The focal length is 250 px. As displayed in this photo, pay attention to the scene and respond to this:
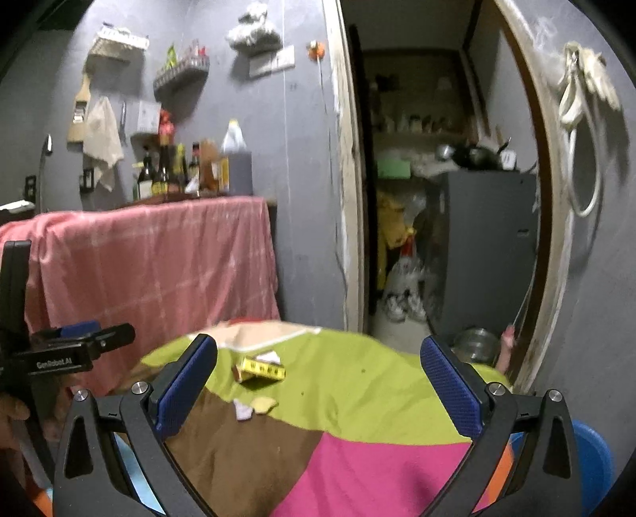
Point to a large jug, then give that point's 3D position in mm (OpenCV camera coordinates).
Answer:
(237,159), at (-210, -282, 589)

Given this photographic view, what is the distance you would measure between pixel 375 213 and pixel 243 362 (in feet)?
4.087

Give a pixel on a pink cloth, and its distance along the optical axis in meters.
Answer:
[159, 255], 0.348 meters

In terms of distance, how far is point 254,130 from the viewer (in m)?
0.699

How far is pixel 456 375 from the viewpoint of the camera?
2.80 inches

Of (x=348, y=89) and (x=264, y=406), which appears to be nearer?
(x=264, y=406)

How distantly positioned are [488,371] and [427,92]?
2073mm

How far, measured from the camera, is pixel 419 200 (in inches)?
64.77

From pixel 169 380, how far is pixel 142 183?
84.9cm

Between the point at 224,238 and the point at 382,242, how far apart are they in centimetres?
124.6

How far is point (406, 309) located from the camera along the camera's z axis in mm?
1436

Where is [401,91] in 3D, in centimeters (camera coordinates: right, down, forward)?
(70.2, -141.5, 153.1)

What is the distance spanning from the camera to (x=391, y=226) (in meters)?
1.551

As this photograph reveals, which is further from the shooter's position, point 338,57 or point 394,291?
point 394,291

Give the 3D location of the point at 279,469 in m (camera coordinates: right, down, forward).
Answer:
(-0.033, 0.184, 0.161)

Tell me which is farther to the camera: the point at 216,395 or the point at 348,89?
the point at 348,89

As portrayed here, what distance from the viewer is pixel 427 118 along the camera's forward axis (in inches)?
60.33

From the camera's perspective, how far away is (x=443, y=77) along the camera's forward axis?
4.433ft

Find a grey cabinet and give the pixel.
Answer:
(489, 247)

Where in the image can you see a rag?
(102, 139)

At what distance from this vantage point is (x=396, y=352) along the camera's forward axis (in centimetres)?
32.9
